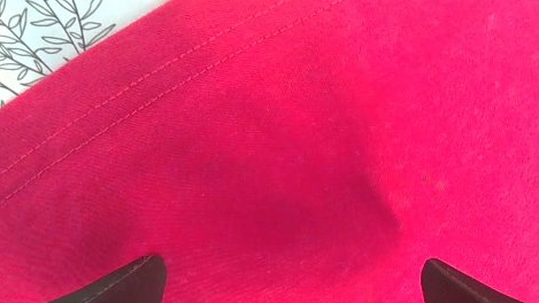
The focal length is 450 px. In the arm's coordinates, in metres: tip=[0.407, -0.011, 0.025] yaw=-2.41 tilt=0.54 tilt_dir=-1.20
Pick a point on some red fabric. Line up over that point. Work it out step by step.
Red fabric: pixel (360, 107)
Where the gripper would land: (285, 259)
Gap right in the picture ~ 0.024 m
Gap up in the picture ~ 0.051 m
Picture right, in the arm's axes = (cos(yaw), sin(yaw)) = (cos(-2.41), sin(-2.41)) = (-0.744, -0.668)
Picture up, in the arm's axes = (-sin(yaw), cos(yaw)) = (0.668, -0.744)
Move = gap right * picture right + gap up * picture up = 0.024 * (-0.744, -0.668) + 0.051 * (0.668, -0.744) = (0.016, -0.054) m
New position = tip + move = (0.407, -0.011) + (0.016, -0.054) = (0.423, -0.065) m
Distance to move = sqrt(0.016**2 + (-0.054)**2) = 0.056 m
Lined up already (within 0.02 m)? 0.056 >= 0.02, so no
